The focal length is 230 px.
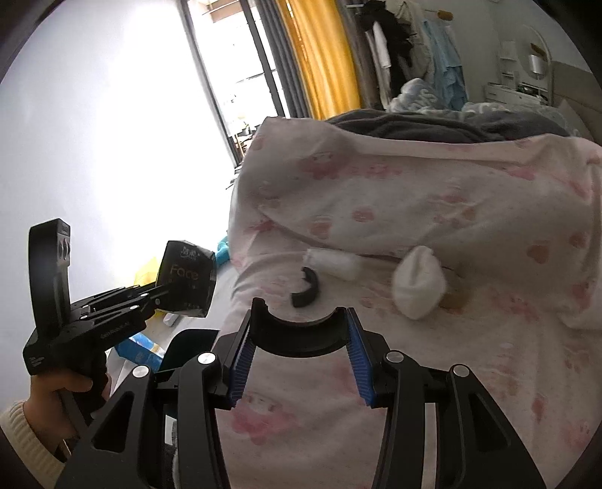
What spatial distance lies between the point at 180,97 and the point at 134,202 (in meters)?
1.04

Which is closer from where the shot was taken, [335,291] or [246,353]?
[246,353]

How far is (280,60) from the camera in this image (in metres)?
1.33

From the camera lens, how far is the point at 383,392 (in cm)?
6.0

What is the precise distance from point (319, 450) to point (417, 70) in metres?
2.17

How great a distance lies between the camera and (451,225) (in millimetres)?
199

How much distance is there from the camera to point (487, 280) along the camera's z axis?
20.2 centimetres

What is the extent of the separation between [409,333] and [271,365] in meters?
0.14

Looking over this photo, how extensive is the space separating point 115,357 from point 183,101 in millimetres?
1845

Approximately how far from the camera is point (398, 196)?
24.4 cm

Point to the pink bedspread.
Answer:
[489,351]

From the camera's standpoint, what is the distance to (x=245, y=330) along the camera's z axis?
96 mm

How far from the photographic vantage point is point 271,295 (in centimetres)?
28.1

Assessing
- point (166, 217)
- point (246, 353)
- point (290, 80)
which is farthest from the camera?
point (290, 80)

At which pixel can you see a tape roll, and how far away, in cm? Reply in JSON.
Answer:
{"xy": [308, 293], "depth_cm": 25.4}

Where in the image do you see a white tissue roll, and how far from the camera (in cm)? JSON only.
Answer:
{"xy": [331, 261], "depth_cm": 26.1}

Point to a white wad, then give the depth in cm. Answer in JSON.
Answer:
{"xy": [419, 288], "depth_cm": 18.6}

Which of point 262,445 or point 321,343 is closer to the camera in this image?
point 321,343

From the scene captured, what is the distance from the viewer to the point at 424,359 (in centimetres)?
17.2

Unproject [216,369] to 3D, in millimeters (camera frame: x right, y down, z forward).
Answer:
(-30, 41, 71)

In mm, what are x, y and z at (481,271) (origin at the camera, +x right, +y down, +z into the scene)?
(201, 19, 200)
